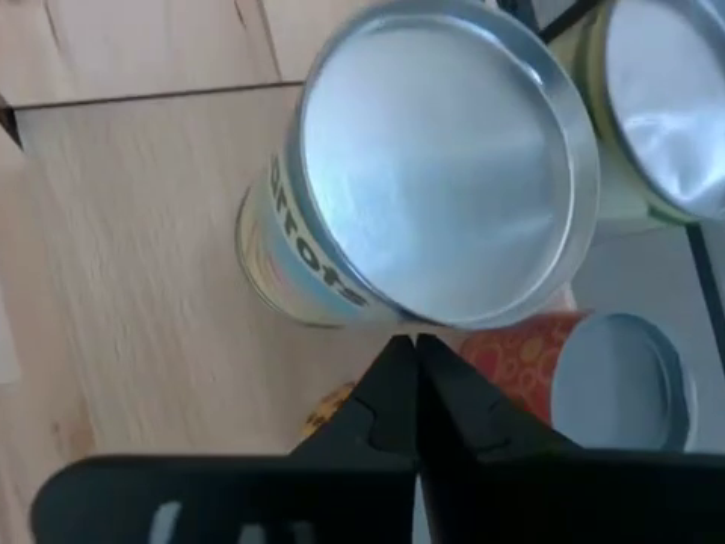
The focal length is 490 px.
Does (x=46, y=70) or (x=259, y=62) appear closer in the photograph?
(x=46, y=70)

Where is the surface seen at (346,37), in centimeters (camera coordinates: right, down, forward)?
(-0.3, -4.7, 9.9)

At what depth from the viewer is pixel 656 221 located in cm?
12.2

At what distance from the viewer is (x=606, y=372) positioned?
0.499 feet

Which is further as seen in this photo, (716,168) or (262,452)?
(262,452)

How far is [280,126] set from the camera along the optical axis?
0.182 m

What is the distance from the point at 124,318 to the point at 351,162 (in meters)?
0.099

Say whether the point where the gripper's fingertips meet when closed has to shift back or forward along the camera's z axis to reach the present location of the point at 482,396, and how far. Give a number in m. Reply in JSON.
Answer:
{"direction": "back", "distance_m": 0.034}

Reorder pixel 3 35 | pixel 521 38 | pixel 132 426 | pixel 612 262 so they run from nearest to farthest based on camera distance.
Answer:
pixel 521 38, pixel 132 426, pixel 3 35, pixel 612 262

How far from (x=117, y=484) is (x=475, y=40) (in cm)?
11.0

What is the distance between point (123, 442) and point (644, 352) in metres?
0.165

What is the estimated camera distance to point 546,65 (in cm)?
11.4

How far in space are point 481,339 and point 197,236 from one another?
111mm

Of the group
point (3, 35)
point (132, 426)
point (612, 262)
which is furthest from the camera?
point (612, 262)

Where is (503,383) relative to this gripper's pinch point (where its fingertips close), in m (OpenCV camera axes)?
(0.038, 0.018, 0.057)

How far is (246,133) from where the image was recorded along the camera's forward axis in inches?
6.97

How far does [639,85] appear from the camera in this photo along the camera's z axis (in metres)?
0.114

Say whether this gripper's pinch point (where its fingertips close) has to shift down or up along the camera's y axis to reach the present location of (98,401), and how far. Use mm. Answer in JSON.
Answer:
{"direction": "down", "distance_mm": 20}

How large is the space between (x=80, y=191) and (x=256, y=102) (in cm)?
6.8

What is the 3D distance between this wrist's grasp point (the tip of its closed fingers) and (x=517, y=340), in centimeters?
7.6

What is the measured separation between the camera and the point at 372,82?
10.1 cm

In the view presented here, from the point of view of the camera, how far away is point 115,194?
0.157m

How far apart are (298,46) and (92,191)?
0.431 feet

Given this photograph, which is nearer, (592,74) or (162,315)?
(592,74)

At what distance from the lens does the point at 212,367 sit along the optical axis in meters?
0.162

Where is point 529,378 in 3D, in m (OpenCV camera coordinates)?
(0.053, 0.034, 0.156)

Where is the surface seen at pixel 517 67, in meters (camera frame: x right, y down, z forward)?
(0.036, -0.048, 0.114)
